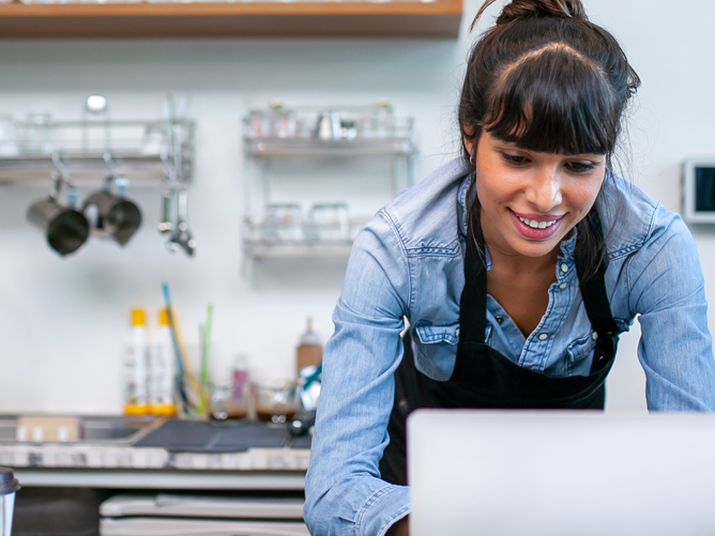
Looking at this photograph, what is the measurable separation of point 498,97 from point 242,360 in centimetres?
141

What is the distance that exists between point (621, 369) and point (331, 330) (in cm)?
73

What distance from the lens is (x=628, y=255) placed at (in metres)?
1.39

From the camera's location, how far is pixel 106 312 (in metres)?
2.58

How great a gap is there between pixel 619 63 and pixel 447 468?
64 cm

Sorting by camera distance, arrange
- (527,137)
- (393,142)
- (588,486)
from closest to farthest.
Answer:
1. (588,486)
2. (527,137)
3. (393,142)

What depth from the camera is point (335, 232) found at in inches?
95.7

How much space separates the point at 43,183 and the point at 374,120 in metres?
0.87

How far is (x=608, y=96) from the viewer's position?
1.21 metres

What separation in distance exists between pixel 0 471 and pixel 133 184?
1.63 meters

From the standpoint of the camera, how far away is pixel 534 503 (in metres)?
0.86

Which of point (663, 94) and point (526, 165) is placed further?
point (663, 94)

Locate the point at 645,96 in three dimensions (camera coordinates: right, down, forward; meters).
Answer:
(0.72, -0.43, 2.53)

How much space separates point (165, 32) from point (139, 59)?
14cm

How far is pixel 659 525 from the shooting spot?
0.87 metres

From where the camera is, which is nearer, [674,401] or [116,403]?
[674,401]

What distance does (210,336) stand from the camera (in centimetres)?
255

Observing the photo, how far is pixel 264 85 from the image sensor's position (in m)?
2.56

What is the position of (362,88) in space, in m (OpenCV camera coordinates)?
(0.01, -0.45, 2.55)

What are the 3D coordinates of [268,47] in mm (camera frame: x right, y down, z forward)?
(-226, -558, 2557)

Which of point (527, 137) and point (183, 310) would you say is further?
point (183, 310)

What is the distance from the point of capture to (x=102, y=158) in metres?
2.39

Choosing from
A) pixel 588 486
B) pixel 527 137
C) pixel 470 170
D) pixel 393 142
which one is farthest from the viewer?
pixel 393 142
